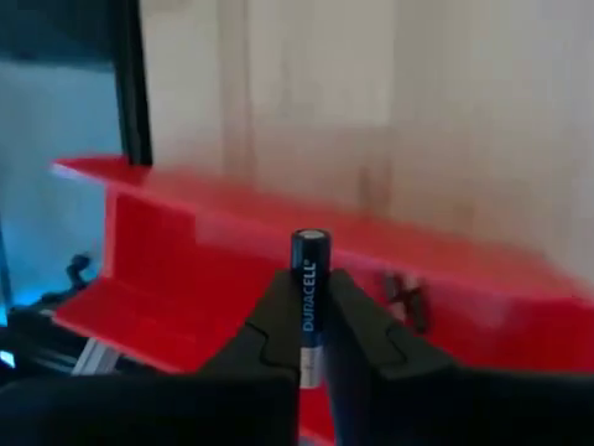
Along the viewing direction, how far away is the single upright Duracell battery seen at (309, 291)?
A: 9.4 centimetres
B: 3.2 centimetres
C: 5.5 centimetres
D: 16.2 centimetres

A

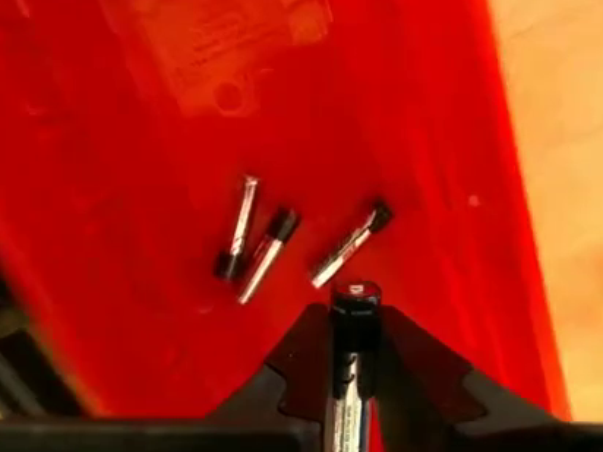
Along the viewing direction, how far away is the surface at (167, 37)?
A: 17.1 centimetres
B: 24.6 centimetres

A

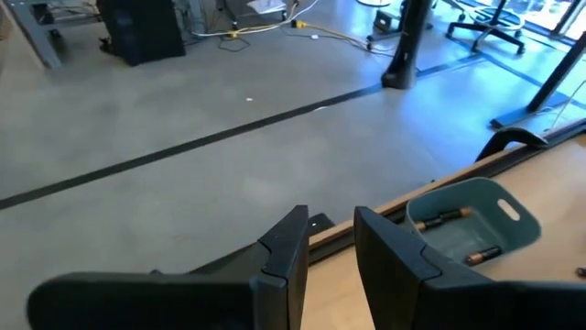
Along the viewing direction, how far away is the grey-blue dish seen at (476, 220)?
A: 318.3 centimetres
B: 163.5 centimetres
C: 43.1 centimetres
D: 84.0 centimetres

C

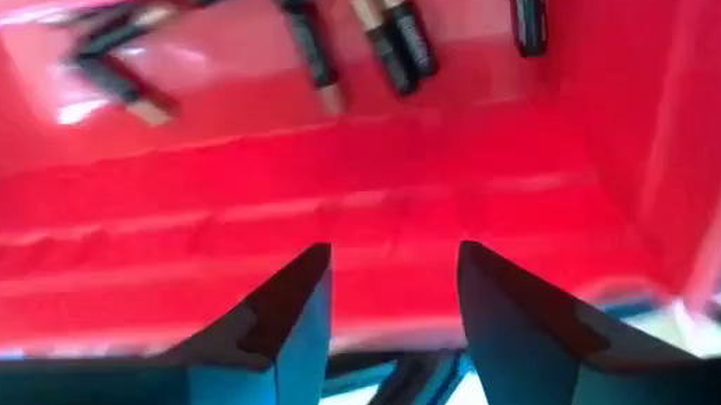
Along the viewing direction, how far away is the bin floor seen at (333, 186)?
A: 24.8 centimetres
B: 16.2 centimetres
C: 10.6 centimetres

B

